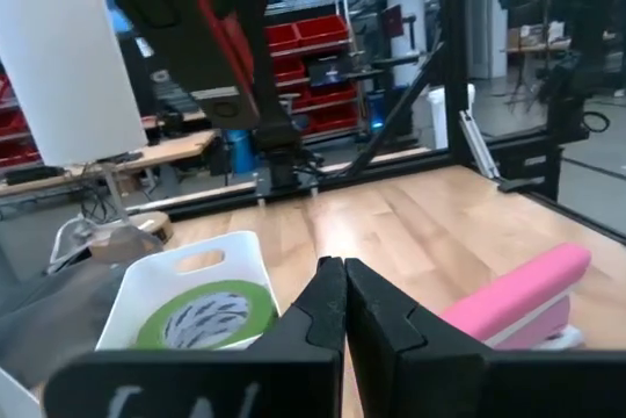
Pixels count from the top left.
Suppose someone pokes the white bin near <158, 285> so it slides left in the picture; does it go away from the centre or toward the centre of the frame?
away from the centre
After spinning the image half a turn, is the stapler on the left-hand side?
yes
On which side of the stapler, right or left as the camera sees it, should a brace go so it doesn't tip when the gripper pushes it sideways?
right
Should the camera swing right or left to carry the white bin near <158, 285> away from the centre of the view?
right
